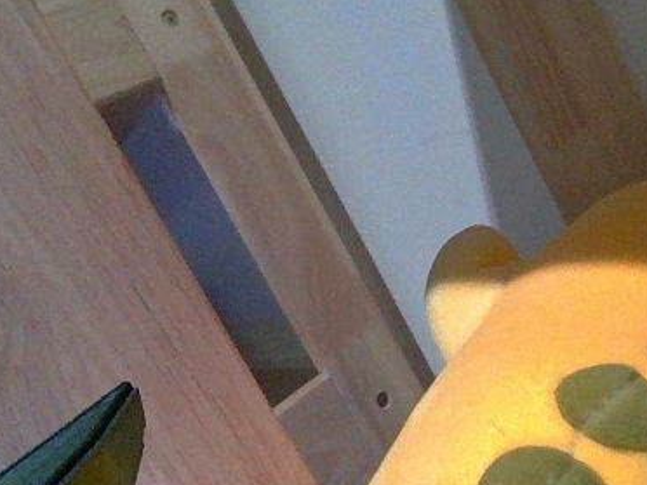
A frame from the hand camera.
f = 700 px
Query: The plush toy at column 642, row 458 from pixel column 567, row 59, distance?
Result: 226 mm
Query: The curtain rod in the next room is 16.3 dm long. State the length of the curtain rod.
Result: The curtain rod is 16.3 dm long.
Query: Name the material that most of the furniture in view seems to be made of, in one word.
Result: Wood
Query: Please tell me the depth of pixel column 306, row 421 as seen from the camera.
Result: 511 mm
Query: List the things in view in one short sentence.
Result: There is a yellow-orange plush toy with green patches, some wooden furniture, a pale wall and a dark green pointed tip at the edge.
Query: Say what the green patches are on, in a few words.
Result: The soft yellow-orange object
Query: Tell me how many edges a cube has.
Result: 12 edges
